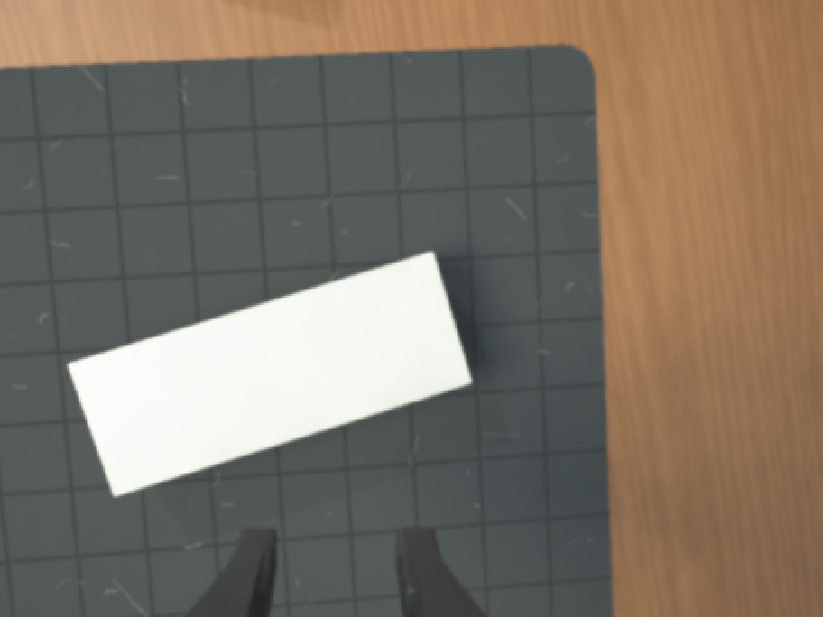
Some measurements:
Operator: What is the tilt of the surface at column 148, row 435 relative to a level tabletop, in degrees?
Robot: about 0 degrees
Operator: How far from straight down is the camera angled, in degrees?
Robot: about 8 degrees
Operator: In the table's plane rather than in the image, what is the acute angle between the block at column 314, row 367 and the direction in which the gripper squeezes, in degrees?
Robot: about 18 degrees
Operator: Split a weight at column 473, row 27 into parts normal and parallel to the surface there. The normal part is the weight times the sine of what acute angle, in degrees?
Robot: about 90 degrees
